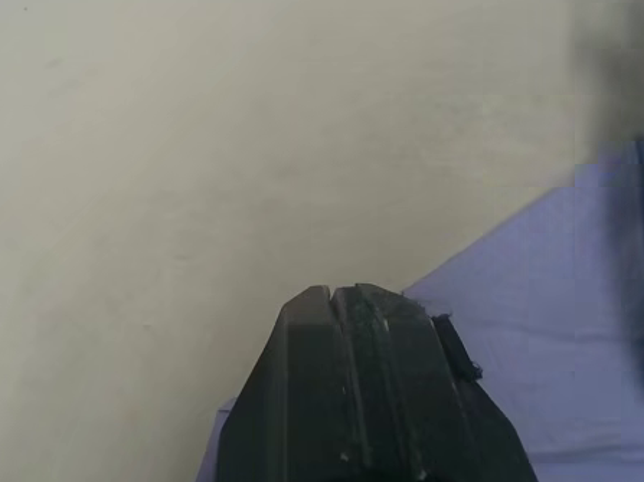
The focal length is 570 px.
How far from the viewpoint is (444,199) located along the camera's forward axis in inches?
4.55

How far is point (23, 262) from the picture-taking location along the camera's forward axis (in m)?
0.121

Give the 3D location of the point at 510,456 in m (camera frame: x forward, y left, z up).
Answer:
(0.061, -0.020, -0.023)

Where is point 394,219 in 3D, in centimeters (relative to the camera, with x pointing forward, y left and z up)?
(11.5, -1.4, 0.4)

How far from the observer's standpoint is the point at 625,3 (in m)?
0.131

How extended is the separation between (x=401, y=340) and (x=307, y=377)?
0.044ft

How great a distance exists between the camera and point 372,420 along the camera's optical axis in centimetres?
6.0

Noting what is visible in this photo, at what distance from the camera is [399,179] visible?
120mm

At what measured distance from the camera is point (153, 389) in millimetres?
103

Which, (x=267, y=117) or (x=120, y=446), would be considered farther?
(x=267, y=117)

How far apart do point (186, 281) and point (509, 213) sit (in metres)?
0.065

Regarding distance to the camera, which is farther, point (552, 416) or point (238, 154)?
point (238, 154)

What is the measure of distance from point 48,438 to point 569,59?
0.133 metres

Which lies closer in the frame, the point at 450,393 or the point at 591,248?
the point at 450,393

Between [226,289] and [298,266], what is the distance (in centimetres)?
1.5

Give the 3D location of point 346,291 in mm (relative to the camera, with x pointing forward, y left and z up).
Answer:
(84, -4, -7)

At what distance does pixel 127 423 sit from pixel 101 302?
0.027m

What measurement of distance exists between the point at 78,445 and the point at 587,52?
0.132m

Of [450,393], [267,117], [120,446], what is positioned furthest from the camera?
[267,117]

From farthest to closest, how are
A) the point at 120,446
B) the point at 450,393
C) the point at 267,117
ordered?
the point at 267,117
the point at 120,446
the point at 450,393

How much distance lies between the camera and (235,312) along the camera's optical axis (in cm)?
10.9

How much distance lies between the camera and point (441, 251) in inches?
4.30

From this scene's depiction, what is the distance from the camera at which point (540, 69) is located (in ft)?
0.423
